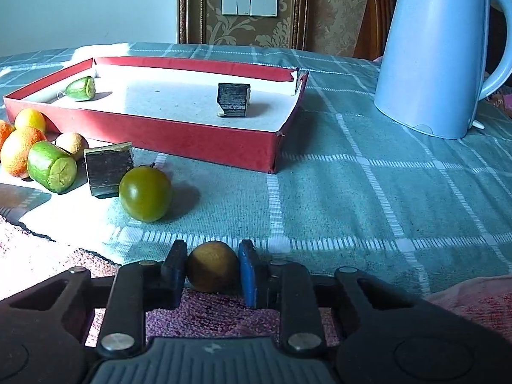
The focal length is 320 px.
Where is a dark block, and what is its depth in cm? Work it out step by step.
Pixel: (107, 163)
Opposite edges: (107, 146), (115, 196)
Apparent size = √((115 - 107)² + (196 - 146)²) = 51 px
Physical size ≈ 3.5 cm
Distance = focal length × physical size / apparent size = 320 × 3.5 / 51 = 22.0 cm
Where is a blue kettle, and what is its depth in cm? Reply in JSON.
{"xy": [431, 87], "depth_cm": 30.8}
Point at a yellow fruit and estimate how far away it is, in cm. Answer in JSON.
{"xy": [29, 117], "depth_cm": 27.4}
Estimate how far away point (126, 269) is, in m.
0.089
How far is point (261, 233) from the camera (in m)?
0.193
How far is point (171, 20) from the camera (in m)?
0.883
